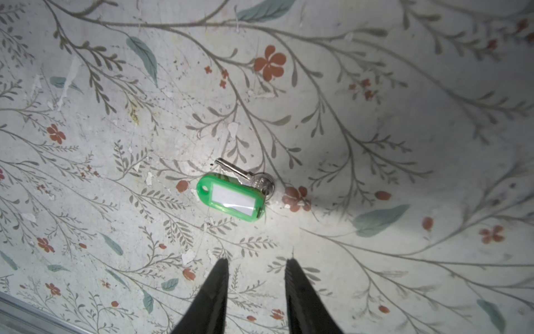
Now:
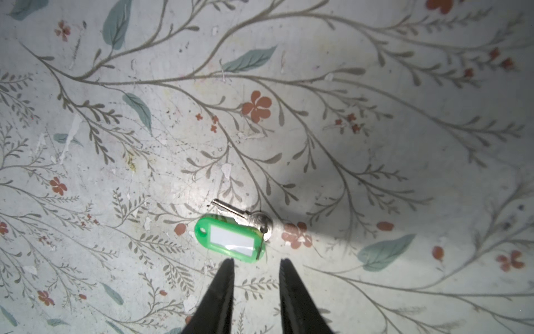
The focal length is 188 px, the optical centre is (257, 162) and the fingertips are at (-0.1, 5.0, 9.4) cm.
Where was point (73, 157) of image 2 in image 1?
[71, 104]
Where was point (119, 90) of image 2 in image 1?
[123, 33]
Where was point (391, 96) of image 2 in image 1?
[409, 63]
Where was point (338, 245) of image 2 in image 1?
[335, 211]
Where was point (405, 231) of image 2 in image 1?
[401, 202]
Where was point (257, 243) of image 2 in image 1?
[258, 204]
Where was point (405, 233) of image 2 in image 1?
[400, 203]
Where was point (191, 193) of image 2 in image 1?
[195, 151]
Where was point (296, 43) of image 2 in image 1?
out of view
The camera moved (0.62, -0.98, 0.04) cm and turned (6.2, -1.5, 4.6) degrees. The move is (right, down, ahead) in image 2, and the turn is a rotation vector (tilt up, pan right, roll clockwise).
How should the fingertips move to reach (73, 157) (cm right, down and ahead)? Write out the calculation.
Same point in image 1: (71, 104)
Lens distortion: small, but non-square pixels can throw off triangulation
Depth ≈ 13.4 cm
Right of the camera = (x - centre x) · depth / focal length = (73 - 257) · 13.4 / 188 = -13.1 cm
Down from the camera = (y - centre y) · depth / focal length = (157 - 162) · 13.4 / 188 = -0.4 cm
Offset = (right, down, depth) - fingertips = (-13.1, -0.4, 13.4) - (-0.1, 5.0, 9.4) = (-13.0, -5.4, 4.0) cm
Between the fingers? no
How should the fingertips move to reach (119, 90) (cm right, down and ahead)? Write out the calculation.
Same point in image 1: (123, 33)
Lens distortion: small
Without the rotation = (123, 33) rotated by (-6.2, 1.5, -4.6) degrees = (130, 73)
Parallax in y = 73 - 90 = -17 px
Pixels from centre = 73 - 162 = -89 px
Depth = (focal length · move down - pixels from centre · move ahead) / parallax = (188 · (-0.98) - (-89) · 0.04) / (-17) = (-184.24 - (-3.56)) / (-17) = -180.68 / (-17) = 10.6 cm
Right of the camera ≈ -7.8 cm
Down from the camera ≈ -3.8 cm
Offset = (right, down, depth) - fingertips = (-7.8, -3.8, 10.6) - (-0.1, 5.0, 9.4) = (-7.7, -8.8, 1.2) cm
Between the fingers? no
